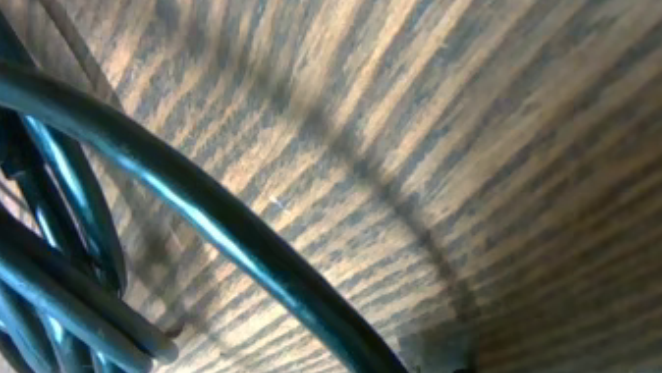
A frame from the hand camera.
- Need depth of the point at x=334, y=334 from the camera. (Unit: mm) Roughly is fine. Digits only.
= 72
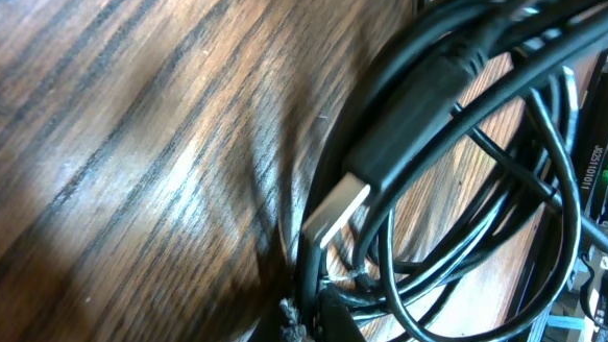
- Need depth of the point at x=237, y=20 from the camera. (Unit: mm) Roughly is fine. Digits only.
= 73
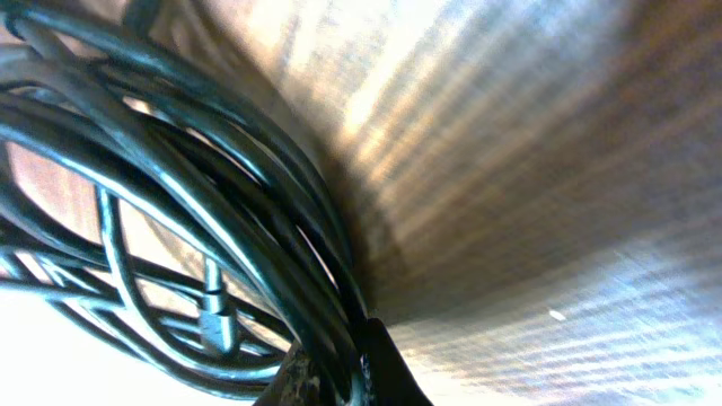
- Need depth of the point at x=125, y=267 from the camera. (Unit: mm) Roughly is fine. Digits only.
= 99
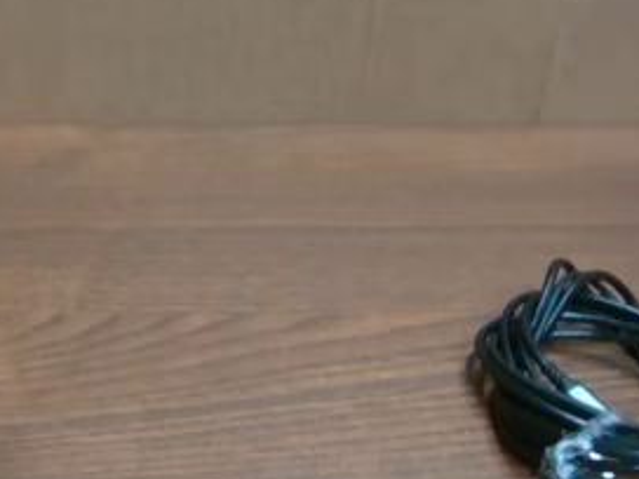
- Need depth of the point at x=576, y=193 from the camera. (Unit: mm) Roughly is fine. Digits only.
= 557
